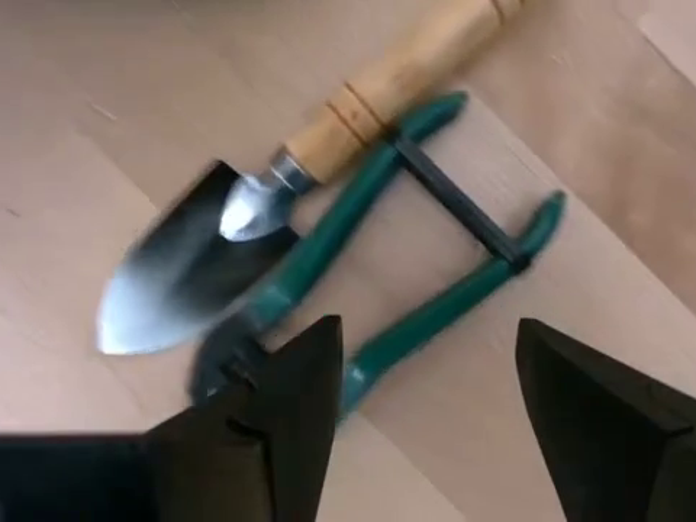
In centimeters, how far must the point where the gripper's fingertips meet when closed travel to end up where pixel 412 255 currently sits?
3.8

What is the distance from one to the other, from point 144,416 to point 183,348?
0.025m

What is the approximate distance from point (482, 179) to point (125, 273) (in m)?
0.113

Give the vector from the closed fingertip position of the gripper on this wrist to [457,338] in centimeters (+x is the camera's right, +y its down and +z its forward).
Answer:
(1.3, 0.5, 3.2)

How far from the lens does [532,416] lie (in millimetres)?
93

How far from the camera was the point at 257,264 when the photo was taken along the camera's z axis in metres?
0.144

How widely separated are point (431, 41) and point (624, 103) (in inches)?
2.36

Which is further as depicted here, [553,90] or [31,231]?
[31,231]

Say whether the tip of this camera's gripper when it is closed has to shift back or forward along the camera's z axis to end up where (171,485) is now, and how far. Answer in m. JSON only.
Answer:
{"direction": "back", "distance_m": 0.069}

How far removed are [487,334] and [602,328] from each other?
1.36 inches

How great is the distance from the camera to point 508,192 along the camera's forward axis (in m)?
0.136

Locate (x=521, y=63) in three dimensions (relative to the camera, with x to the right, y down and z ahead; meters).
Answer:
(0.051, -0.059, 0.134)

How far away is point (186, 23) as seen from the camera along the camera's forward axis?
0.480ft

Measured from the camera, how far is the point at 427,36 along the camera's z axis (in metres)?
0.131

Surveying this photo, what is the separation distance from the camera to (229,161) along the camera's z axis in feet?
0.479

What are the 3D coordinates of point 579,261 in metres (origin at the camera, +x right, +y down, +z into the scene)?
(0.069, 0.000, 0.134)

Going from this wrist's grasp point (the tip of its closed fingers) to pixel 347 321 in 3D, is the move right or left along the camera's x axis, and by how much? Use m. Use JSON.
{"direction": "left", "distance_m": 0.021}

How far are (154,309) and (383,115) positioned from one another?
0.091 metres

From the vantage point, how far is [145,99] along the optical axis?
0.149 m

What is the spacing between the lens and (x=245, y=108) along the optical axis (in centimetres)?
14.5

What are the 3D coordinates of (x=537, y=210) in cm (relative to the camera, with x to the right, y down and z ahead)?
(5.6, -1.5, 13.5)

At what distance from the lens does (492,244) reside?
0.437ft
